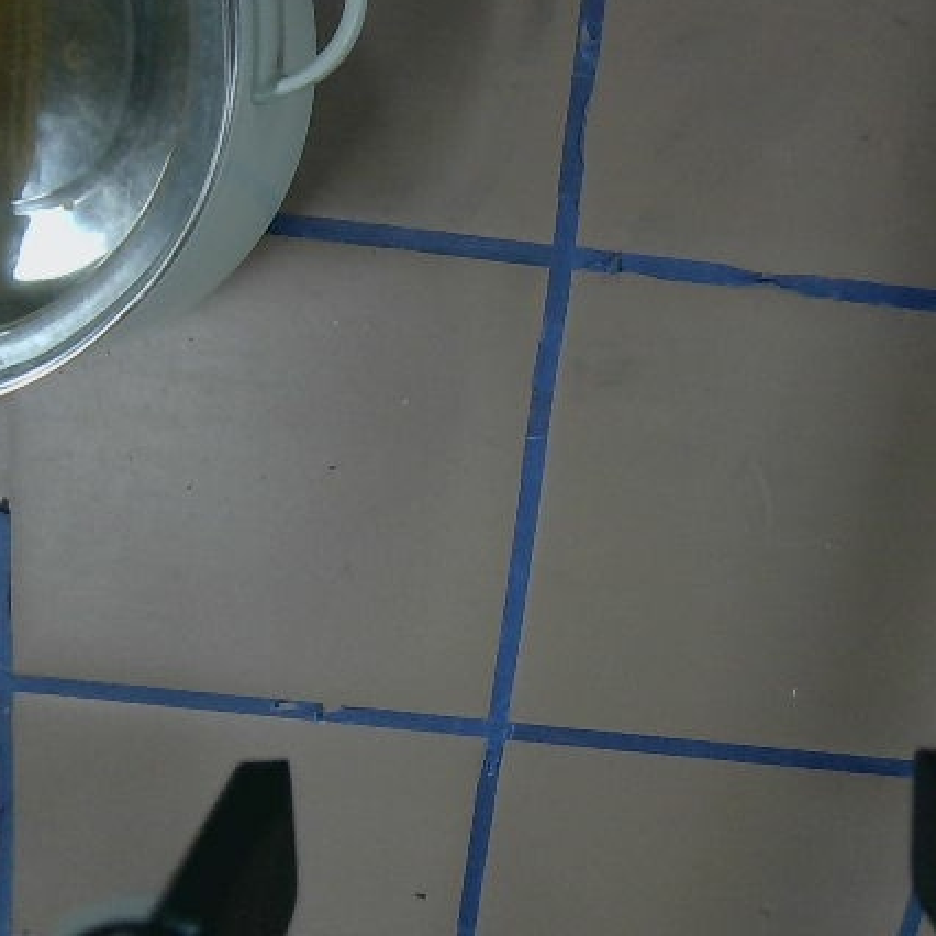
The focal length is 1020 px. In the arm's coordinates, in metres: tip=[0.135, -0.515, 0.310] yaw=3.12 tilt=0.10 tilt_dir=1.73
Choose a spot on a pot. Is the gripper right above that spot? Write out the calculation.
Pot: at (240, 190)
Spot straight below the gripper: (535, 392)
Offset right in the picture ≈ -0.102 m
Offset up in the picture ≈ 0.093 m
Picture right, in the arm's axes = (cos(yaw), sin(yaw)) = (cos(3.12), sin(3.12)) = (-1.000, 0.022)
Picture up, in the arm's axes = (-sin(yaw), cos(yaw)) = (-0.022, -1.000)
Move = offset right * picture right + offset up * picture up = -0.102 * (-1.000, 0.022) + 0.093 * (-0.022, -1.000) = (0.100, -0.095) m
Goal = tip + move = (0.135, -0.515) + (0.100, -0.095) = (0.235, -0.610) m
Distance to move = sqrt(0.100^2 + (-0.095)^2) = 0.138 m
Lined up (within 0.02 m)? 0.138 >= 0.02, so no
